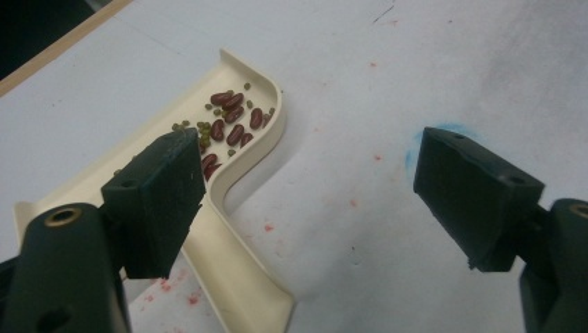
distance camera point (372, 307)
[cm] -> 12.7 cm
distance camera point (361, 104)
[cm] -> 18.4 cm
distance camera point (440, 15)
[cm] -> 20.5 cm
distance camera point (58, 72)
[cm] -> 30.7 cm
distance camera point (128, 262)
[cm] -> 7.8 cm
